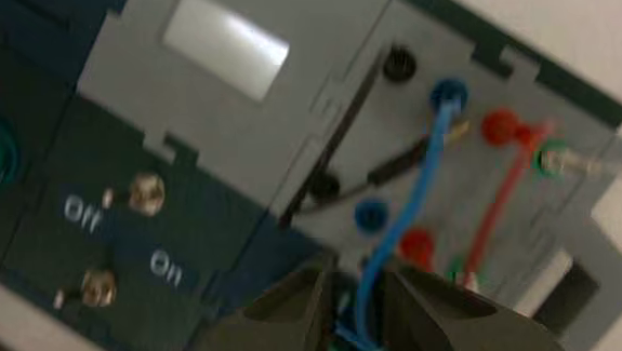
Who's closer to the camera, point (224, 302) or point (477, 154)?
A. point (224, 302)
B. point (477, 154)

B. point (477, 154)

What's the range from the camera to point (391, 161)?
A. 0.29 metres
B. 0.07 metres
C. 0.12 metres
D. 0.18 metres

D. 0.18 metres

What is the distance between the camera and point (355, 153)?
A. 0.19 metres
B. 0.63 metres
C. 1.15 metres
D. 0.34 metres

A. 0.19 metres

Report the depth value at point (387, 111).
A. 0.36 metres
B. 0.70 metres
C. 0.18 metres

C. 0.18 metres

